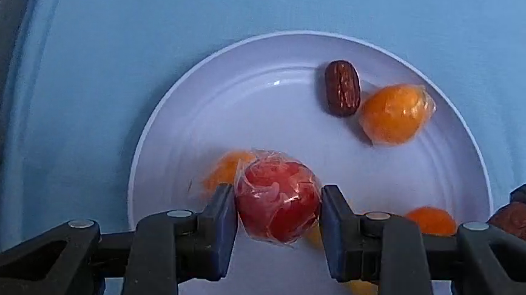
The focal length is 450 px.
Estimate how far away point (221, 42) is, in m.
0.278
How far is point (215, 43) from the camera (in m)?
0.278
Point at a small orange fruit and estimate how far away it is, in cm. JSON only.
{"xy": [392, 116], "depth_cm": 23.9}
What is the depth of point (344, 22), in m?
0.303
